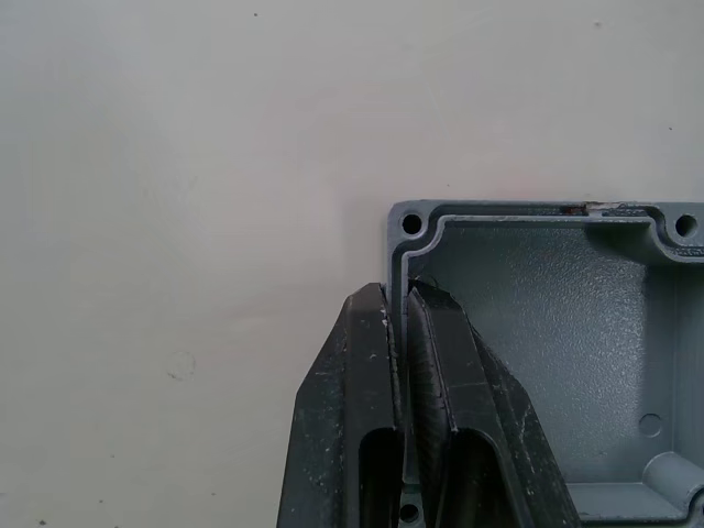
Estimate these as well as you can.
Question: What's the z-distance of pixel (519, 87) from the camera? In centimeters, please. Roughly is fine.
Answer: ~11 centimeters.

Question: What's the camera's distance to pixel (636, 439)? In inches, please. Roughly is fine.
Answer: ~4 inches.

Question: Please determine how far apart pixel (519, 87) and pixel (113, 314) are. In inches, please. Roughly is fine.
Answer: ~4 inches.

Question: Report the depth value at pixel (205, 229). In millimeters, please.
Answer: ~104 millimeters.

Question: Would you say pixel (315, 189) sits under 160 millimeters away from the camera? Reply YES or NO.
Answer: YES.

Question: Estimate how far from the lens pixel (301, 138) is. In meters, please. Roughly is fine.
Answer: ~0.10 meters.

